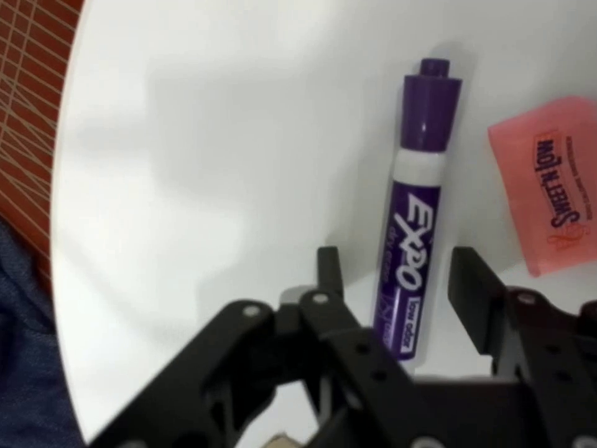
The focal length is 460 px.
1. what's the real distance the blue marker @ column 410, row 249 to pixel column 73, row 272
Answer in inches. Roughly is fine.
5 in.
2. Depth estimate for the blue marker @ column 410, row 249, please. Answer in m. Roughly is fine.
0.16 m.
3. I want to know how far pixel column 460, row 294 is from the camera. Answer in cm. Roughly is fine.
15 cm.
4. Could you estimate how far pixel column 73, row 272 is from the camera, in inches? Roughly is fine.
7 in.
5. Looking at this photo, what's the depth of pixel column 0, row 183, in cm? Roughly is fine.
42 cm.
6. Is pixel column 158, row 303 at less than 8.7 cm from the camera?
Nope.
